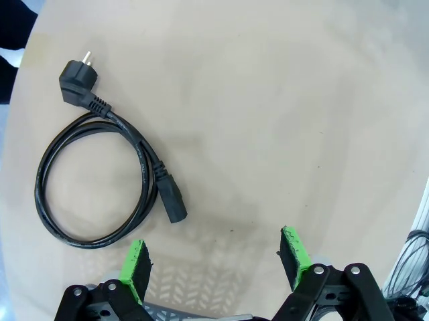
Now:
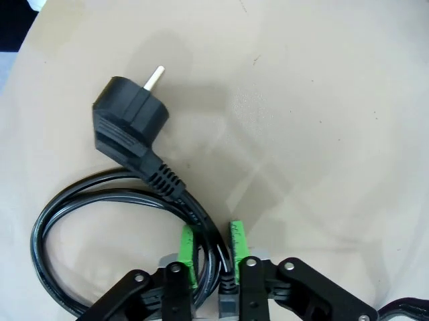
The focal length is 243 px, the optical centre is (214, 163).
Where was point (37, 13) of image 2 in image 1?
[24, 49]
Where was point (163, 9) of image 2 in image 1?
[88, 26]
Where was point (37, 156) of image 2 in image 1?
[34, 130]
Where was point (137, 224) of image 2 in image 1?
[98, 151]
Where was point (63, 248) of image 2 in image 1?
[56, 191]
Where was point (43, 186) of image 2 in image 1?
[39, 148]
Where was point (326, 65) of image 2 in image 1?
[184, 18]
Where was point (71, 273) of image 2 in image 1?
[64, 212]
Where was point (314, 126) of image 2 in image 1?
[187, 54]
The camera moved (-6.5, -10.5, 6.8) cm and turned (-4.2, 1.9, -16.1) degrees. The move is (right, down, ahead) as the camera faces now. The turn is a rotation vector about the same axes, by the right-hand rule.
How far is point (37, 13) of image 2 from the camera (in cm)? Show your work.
In image 1: (24, 49)
Lens distortion: too large to triangulate
Depth by eye ≈ 11.6 cm
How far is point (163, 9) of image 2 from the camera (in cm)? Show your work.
In image 1: (88, 26)
Lens distortion: too large to triangulate
Depth by eye ≈ 12.5 cm
